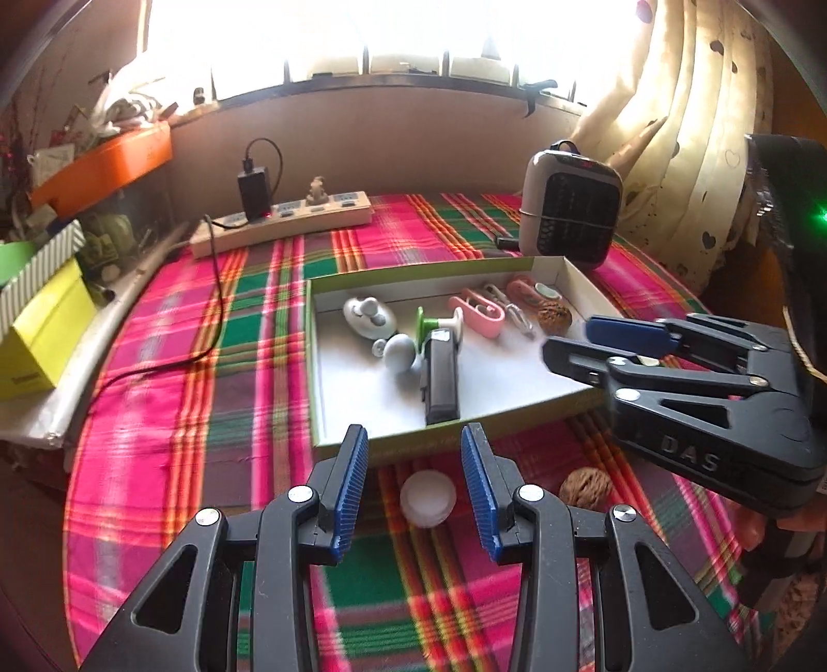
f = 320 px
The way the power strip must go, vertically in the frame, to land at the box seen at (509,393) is down.
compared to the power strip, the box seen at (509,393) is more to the right in this shot.
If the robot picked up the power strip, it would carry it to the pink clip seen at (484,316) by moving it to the right in the frame.
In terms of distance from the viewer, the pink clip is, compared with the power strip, closer.
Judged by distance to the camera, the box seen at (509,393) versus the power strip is closer.
